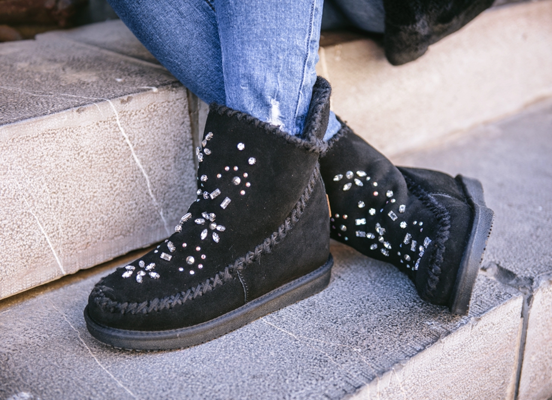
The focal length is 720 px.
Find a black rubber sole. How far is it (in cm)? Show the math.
Pixel: (217, 323)
Opposite edges: (100, 341), (328, 283)
Span in the image = sqrt((328 - 100)^2 + (341 - 283)^2) = 235 px
Actual span ≈ 25.0 cm
Depth = focal length * actual span / span in the image = 720 * 25.0 / 235 = 76.6 cm
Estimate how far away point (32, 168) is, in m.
0.803
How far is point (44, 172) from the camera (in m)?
0.813
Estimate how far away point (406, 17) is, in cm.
97.9
